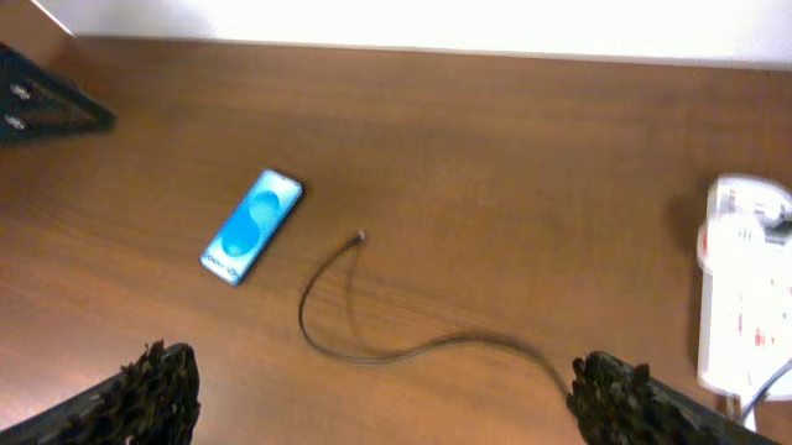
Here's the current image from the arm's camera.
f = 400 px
How much length does the phone have?
6.2 inches.
From where this photo was taken, how far away is the phone?
20.7 inches.
